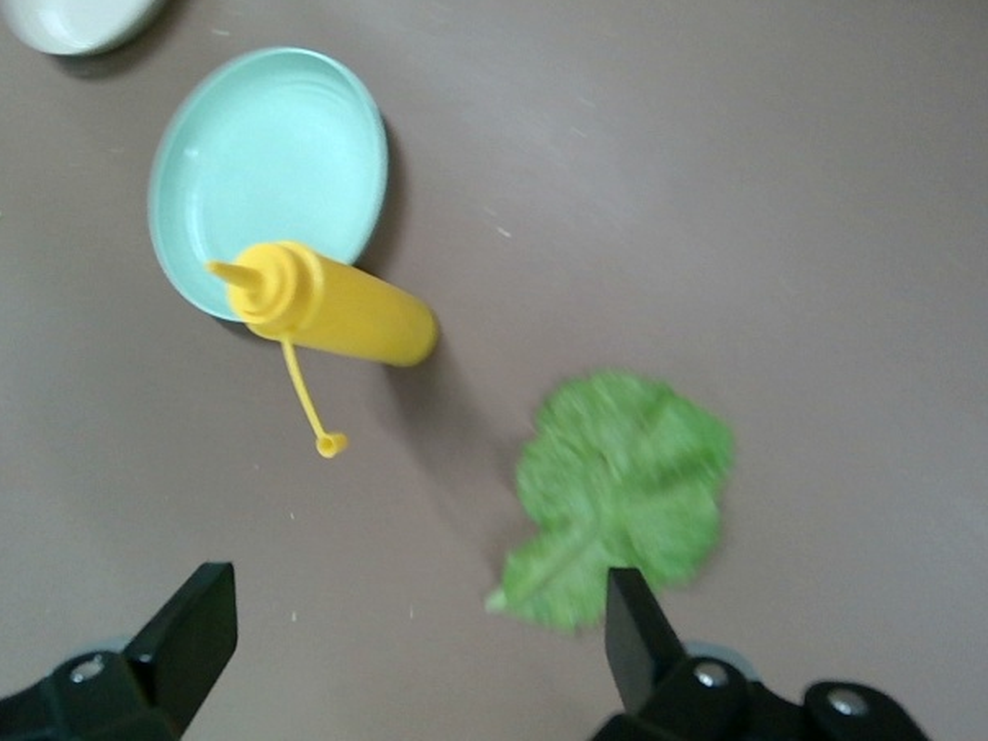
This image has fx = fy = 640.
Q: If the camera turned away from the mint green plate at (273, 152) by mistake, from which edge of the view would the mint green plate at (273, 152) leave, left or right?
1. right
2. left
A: 2. left
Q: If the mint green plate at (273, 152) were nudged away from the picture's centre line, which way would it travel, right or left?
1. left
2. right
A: 1. left
